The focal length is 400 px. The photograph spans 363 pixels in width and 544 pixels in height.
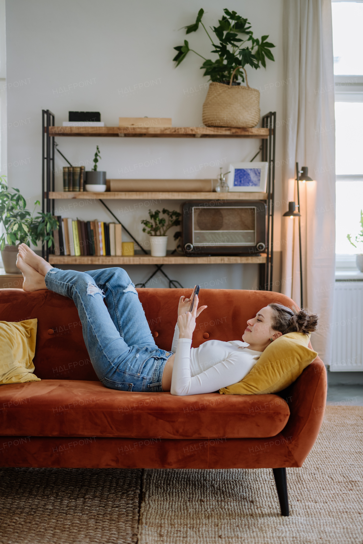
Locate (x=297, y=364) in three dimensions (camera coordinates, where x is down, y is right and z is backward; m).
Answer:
(0.32, 0.40, -1.38)

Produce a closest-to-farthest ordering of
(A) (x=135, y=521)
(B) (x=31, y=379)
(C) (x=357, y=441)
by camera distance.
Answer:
(A) (x=135, y=521) < (B) (x=31, y=379) < (C) (x=357, y=441)

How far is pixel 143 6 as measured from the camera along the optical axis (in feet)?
9.43

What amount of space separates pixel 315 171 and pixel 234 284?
3.30 feet

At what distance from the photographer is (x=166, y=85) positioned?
2932 millimetres

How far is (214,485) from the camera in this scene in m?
1.60

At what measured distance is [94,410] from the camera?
136 centimetres

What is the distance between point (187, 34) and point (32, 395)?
2.68 meters

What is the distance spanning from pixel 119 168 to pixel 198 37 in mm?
1104

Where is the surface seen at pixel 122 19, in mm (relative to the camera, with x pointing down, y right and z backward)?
(-1829, -428, -2877)

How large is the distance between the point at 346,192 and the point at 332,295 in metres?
0.89

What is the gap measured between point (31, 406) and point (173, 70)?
8.28ft

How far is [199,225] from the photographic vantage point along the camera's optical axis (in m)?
2.71

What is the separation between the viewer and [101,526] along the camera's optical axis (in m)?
1.34

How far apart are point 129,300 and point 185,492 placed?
31.6 inches

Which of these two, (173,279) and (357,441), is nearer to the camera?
(357,441)

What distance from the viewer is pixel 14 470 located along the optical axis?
169cm

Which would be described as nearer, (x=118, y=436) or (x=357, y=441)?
(x=118, y=436)

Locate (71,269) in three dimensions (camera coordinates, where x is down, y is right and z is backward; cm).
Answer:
(-2, -86, -310)

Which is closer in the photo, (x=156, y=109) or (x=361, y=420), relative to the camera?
(x=361, y=420)

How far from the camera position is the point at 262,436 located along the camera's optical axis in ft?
4.47

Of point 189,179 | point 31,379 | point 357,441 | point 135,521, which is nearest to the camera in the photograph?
point 135,521

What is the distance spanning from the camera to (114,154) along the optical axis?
9.75 feet
